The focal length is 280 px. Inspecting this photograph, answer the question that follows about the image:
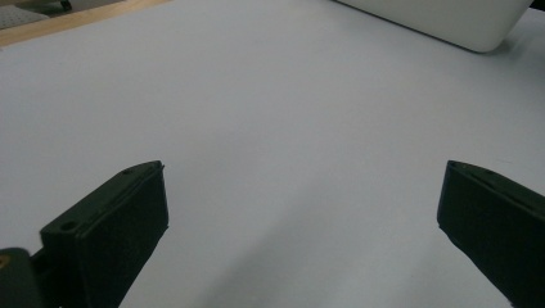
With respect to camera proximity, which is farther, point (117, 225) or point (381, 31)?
point (381, 31)

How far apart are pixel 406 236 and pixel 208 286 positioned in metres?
0.115

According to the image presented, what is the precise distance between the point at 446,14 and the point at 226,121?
0.288 m

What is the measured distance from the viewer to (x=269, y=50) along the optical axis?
0.995ft

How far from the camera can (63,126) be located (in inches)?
8.29

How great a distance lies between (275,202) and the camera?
17.6 cm

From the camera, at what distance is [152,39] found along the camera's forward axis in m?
0.308

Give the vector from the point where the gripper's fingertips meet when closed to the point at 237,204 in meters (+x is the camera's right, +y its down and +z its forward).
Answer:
(-0.032, 0.024, 0.059)

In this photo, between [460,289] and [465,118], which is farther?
[465,118]

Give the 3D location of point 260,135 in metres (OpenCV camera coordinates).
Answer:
(-0.010, -0.015, 0.215)

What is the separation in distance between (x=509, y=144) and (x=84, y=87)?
36.1 cm

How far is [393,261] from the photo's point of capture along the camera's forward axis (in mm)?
153

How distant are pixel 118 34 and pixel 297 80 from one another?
213 mm

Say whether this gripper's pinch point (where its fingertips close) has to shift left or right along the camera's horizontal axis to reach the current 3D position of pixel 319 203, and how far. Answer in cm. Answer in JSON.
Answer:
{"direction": "right", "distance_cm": 2.0}

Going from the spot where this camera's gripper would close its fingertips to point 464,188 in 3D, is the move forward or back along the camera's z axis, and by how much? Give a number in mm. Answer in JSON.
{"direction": "back", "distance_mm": 34}

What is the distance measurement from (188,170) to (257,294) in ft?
0.303

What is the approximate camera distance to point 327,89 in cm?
26.0

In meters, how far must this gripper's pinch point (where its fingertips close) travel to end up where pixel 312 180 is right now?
0.078

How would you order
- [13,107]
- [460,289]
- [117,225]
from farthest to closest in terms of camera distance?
[13,107], [460,289], [117,225]

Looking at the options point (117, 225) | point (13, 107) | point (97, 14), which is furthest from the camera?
point (97, 14)

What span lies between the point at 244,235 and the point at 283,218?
25 mm

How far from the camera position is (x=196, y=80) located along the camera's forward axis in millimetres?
260

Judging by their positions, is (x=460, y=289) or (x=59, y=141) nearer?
(x=460, y=289)

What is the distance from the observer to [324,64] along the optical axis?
289 mm

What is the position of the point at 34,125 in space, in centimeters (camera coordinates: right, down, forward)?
(-18.2, -2.2, 21.0)

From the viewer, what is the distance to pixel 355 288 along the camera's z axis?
0.470 ft

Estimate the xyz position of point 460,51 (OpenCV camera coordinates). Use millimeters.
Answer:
(220, -120, 324)
